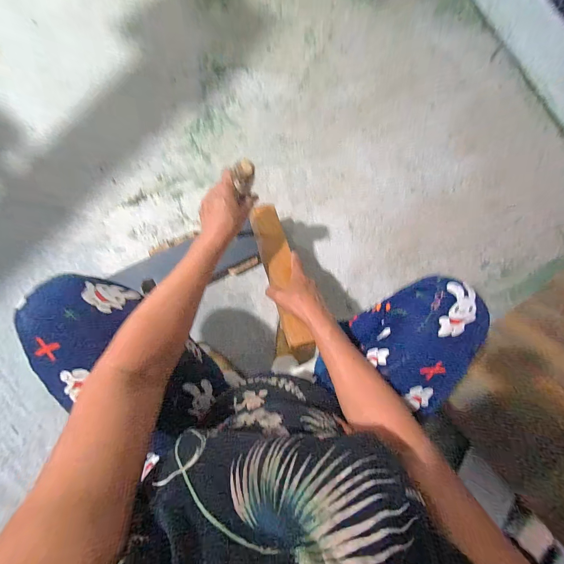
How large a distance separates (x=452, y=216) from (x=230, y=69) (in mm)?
638

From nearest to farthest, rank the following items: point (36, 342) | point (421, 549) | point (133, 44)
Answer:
point (421, 549) → point (36, 342) → point (133, 44)

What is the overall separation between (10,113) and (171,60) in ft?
1.21

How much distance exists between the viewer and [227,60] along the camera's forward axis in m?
0.66

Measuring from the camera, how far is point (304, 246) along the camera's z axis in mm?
695

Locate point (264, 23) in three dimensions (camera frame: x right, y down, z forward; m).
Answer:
(-0.040, -0.593, 0.655)

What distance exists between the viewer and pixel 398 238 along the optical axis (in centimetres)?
71.2

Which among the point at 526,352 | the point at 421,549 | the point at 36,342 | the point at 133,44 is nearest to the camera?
the point at 421,549

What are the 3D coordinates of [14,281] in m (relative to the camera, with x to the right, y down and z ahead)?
(-0.602, -0.002, 0.641)

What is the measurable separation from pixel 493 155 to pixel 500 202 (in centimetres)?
11.8

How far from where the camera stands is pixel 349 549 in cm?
19.4

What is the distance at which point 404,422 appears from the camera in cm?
34.4

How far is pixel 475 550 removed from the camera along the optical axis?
0.23 metres

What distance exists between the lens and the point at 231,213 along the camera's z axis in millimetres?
426

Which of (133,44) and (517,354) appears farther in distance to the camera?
(517,354)

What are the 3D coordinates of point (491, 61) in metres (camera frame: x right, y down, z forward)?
(0.511, -0.537, 0.694)

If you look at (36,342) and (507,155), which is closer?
(36,342)

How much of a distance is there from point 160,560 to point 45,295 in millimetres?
295

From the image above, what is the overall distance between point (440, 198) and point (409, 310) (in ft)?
1.49

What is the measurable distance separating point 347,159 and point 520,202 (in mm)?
446

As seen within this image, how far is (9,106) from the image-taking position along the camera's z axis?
2.018ft

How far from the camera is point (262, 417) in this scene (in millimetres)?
336

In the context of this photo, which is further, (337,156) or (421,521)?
(337,156)
